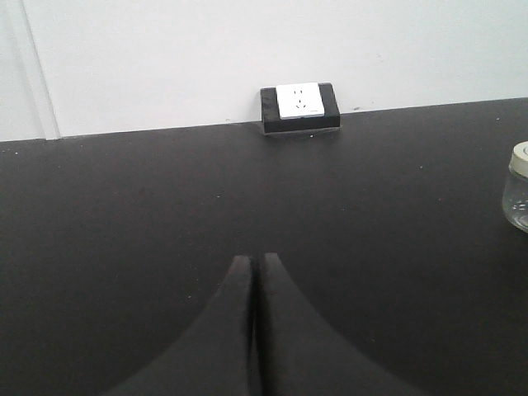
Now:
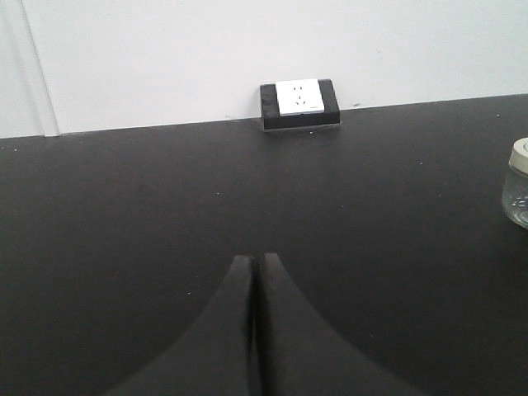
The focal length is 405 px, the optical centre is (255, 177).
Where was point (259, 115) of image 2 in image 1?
[259, 119]
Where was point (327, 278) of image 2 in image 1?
[327, 281]
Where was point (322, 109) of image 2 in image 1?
[322, 112]
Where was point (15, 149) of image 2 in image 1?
[16, 152]
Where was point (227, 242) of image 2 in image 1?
[227, 245]
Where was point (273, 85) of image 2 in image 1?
[273, 88]
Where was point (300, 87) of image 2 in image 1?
[301, 91]
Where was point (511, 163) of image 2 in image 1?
[511, 167]
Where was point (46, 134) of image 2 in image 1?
[47, 138]
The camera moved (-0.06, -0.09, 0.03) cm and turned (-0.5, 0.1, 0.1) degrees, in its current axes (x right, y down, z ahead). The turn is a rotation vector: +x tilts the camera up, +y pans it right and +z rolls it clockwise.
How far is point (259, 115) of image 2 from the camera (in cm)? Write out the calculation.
In image 1: (259, 119)
Lens distortion: small
With the camera's turn undone = (259, 119) rotated by (0.5, -0.1, -0.1) degrees = (258, 115)
Parallax in x = 258 - 259 = -1 px, too small to triangulate
Depth by eye: about 86.7 cm
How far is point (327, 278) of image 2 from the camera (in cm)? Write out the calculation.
In image 1: (327, 281)
Lens distortion: small
With the camera's turn undone = (327, 281) rotated by (0.5, -0.1, -0.1) degrees = (326, 277)
Parallax in x = 326 - 327 = -1 px, too small to triangulate
Depth by eye: about 37.9 cm
